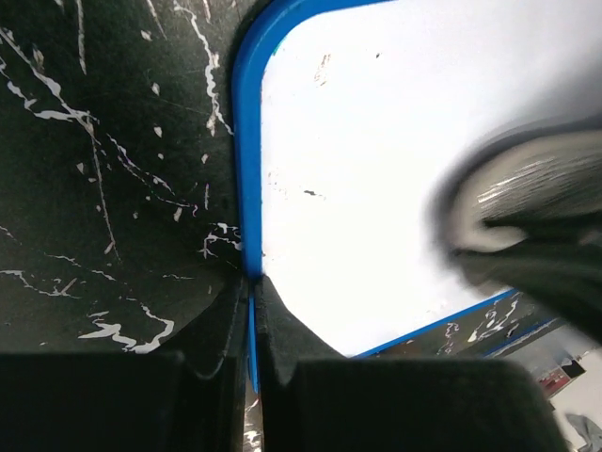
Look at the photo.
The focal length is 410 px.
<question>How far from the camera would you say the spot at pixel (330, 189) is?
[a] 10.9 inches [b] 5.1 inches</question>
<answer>b</answer>
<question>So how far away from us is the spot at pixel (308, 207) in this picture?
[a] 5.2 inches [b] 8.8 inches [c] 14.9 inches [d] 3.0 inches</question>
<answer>a</answer>
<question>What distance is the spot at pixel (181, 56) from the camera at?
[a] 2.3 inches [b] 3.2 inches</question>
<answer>b</answer>
